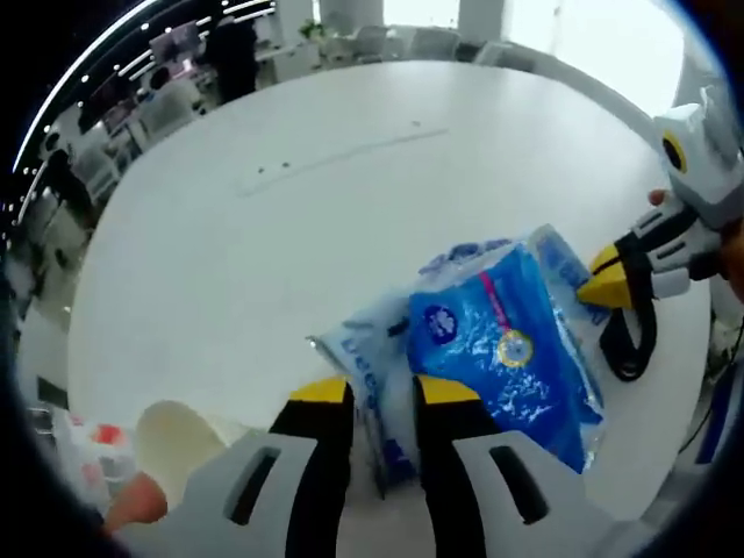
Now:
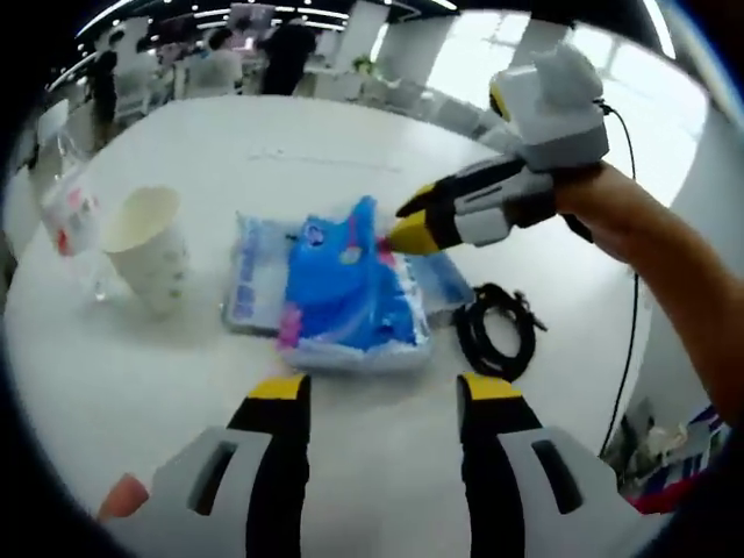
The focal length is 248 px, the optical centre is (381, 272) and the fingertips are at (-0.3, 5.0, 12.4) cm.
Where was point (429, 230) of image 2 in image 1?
[628, 288]
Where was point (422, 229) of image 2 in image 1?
[622, 287]
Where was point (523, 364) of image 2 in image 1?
[650, 352]
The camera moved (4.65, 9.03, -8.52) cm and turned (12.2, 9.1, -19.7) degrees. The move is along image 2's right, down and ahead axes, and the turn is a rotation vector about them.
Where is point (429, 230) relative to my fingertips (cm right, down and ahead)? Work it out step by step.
In image 1: (628, 288)
Lens distortion: too large to triangulate
Depth by eye: about 16.8 cm
Right of the camera = (x - centre x) * depth / focal length = (429 - 381) * 16.8 / 248 = 3.3 cm
Down from the camera = (y - centre y) * depth / focal length = (230 - 272) * 16.8 / 248 = -2.8 cm
From the fingertips = (right, down, depth) - fingertips = (3.3, -2.8, 16.8) - (-0.3, 5.0, 12.4) = (3.6, -7.8, 4.4) cm
Between the fingers? no
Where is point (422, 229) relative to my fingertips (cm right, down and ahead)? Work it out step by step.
In image 1: (622, 287)
Lens distortion: too large to triangulate
Depth by eye: about 17.1 cm
Right of the camera = (x - centre x) * depth / focal length = (422 - 381) * 17.1 / 248 = 2.8 cm
Down from the camera = (y - centre y) * depth / focal length = (229 - 272) * 17.1 / 248 = -3.0 cm
From the fingertips = (right, down, depth) - fingertips = (2.8, -3.0, 17.1) - (-0.3, 5.0, 12.4) = (3.1, -8.0, 4.7) cm
Between the fingers? no
